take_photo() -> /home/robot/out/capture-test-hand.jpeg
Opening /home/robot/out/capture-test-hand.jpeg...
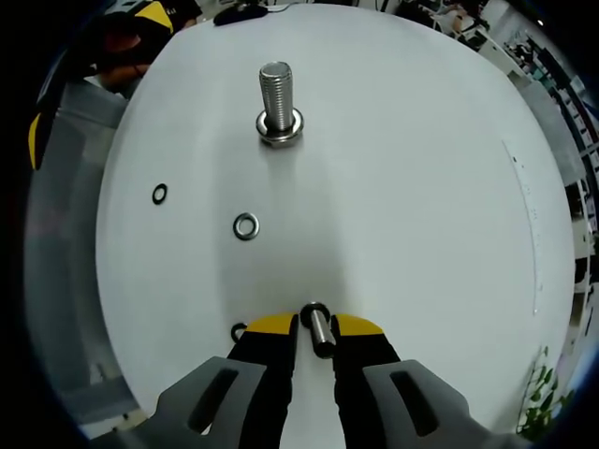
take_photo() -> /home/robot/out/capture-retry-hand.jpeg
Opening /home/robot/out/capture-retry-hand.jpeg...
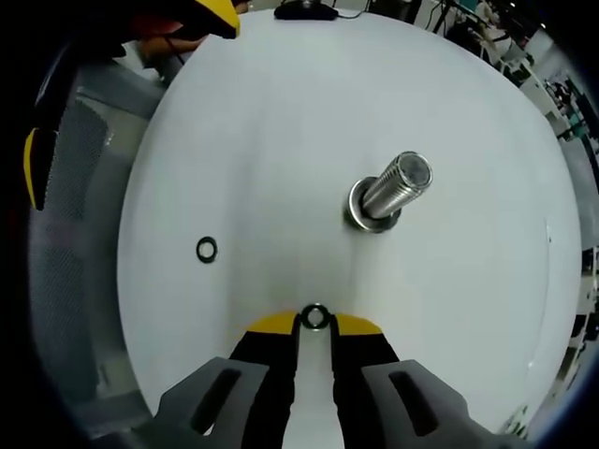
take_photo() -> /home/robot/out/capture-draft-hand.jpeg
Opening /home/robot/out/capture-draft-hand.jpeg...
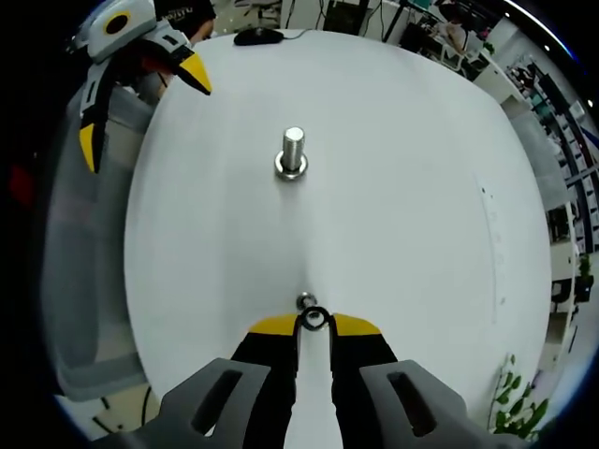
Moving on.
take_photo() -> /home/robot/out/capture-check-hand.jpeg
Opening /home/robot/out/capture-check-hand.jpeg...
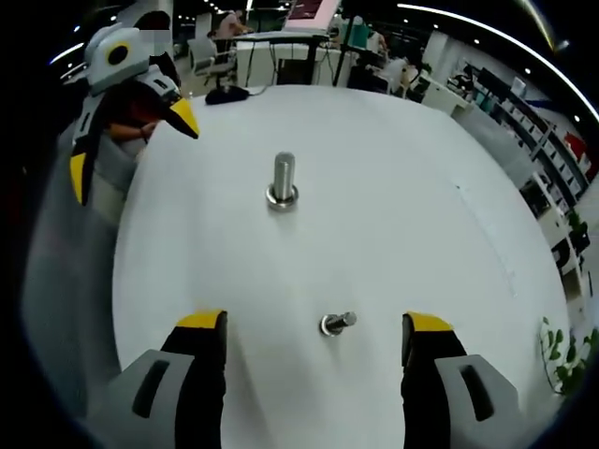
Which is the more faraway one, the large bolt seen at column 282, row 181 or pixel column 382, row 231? Pixel column 382, row 231
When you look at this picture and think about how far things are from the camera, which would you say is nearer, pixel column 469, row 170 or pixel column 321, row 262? Pixel column 321, row 262
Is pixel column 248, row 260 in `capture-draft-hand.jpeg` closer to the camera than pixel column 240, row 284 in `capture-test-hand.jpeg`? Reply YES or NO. NO
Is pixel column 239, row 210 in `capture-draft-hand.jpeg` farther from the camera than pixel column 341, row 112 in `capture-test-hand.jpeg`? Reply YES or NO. YES
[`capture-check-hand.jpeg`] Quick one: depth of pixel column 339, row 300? 0.176 meters
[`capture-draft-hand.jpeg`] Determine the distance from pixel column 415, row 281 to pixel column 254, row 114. 0.295 meters
